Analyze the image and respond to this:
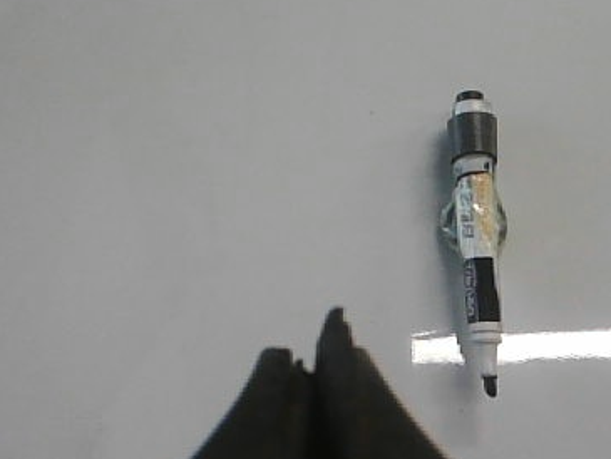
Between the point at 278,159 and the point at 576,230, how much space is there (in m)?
0.144

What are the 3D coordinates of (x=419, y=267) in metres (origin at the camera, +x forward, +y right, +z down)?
(0.382, 0.053, 0.018)

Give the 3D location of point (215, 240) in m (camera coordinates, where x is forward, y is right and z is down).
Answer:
(0.392, -0.043, 0.005)

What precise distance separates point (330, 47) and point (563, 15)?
0.116m

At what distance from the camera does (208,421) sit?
373mm

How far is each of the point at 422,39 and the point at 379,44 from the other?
0.022 meters

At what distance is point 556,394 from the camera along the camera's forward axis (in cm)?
36.5

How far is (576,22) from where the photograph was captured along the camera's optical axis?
1.323 feet

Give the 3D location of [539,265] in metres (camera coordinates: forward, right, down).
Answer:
(0.378, 0.108, 0.017)

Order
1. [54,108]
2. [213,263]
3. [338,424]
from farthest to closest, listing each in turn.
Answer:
[54,108]
[213,263]
[338,424]

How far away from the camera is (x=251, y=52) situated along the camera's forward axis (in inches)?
16.30

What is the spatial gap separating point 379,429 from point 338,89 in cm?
32.3

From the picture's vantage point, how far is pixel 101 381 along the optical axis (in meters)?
0.381

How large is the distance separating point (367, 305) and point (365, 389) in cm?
27.4

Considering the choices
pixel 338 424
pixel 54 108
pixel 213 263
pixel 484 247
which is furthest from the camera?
pixel 54 108

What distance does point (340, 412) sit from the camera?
10.2 cm

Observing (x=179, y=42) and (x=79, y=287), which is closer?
(x=79, y=287)

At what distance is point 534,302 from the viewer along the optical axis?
0.374 metres

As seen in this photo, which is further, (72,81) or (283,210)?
(72,81)

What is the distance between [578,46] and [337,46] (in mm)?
118

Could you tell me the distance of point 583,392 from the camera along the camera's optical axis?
1.193 ft

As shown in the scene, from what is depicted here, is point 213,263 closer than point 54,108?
Yes

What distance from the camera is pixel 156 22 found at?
42.3 centimetres
